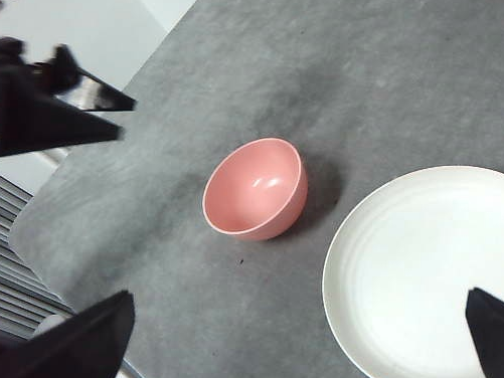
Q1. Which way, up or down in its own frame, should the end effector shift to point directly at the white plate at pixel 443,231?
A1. down

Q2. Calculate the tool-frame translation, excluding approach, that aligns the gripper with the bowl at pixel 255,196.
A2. left 5.2 cm, then down 12.0 cm

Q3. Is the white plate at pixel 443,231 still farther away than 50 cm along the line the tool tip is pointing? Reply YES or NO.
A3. NO

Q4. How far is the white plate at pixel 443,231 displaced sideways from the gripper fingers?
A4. right 12.8 cm

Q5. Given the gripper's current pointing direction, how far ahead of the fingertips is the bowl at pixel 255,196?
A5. 38.6 cm

